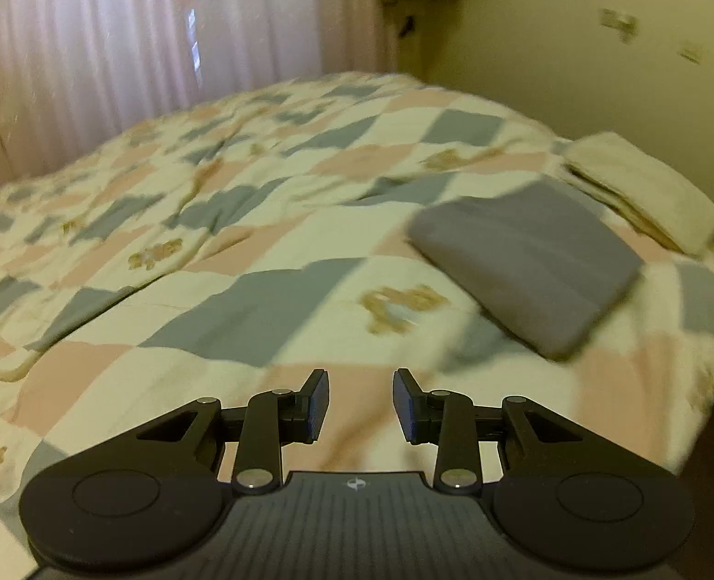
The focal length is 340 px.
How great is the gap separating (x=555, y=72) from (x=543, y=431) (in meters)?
1.824

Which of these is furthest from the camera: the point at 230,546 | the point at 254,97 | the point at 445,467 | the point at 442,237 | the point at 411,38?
the point at 411,38

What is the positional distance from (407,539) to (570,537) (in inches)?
1.15

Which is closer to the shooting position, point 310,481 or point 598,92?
point 310,481

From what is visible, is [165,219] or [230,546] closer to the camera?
[230,546]

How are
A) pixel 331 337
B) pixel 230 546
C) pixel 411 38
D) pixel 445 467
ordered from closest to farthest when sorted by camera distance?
pixel 230 546, pixel 445 467, pixel 331 337, pixel 411 38

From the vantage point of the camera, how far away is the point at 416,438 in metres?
0.099

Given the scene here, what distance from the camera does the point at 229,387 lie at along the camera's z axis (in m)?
0.240

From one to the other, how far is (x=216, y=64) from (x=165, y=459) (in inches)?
75.39

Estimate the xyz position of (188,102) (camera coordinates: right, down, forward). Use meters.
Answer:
(-0.878, -0.980, 1.448)

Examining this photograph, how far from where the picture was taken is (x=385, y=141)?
60.2cm

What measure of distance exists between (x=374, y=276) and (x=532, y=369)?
0.162 metres

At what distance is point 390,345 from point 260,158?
487mm

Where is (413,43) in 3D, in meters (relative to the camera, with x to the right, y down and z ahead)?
(0.337, -1.477, 1.658)

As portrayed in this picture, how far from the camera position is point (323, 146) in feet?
2.019

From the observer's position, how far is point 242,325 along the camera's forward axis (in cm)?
29.1

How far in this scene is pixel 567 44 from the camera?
1063mm

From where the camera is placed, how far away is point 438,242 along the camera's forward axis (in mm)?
322

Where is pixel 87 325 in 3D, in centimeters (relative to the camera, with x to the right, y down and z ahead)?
(-30.4, 3.8, 30.0)

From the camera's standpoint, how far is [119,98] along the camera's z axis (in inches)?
48.53

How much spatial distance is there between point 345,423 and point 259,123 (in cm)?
78.8

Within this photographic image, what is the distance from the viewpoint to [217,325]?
0.292 meters
